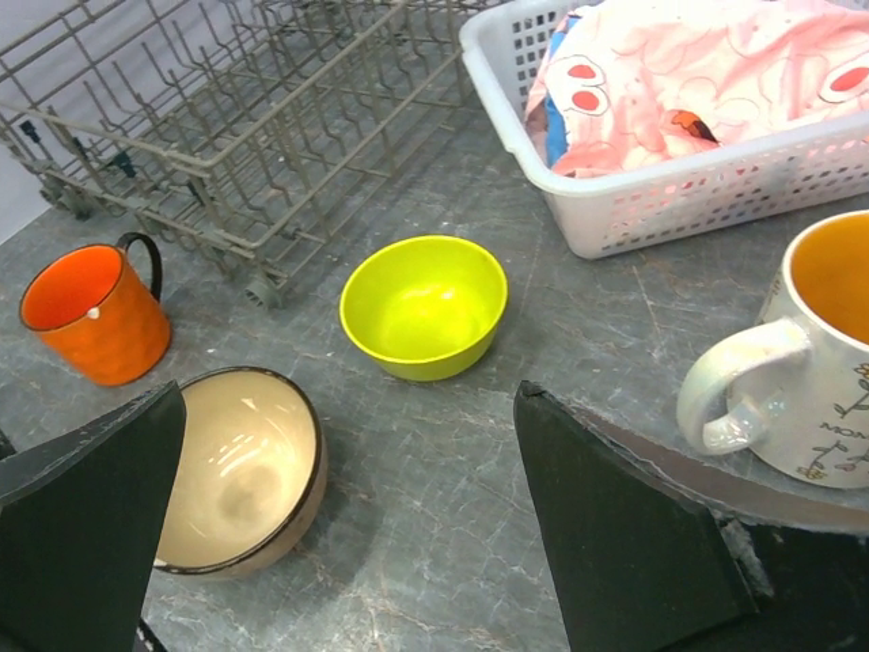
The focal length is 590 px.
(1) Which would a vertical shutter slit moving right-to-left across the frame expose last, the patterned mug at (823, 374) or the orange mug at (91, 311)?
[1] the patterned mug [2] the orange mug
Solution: 2
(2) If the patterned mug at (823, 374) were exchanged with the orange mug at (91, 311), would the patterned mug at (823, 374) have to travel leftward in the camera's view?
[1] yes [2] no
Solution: 1
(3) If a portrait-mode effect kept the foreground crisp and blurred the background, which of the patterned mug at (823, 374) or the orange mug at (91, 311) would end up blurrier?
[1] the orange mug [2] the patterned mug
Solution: 1
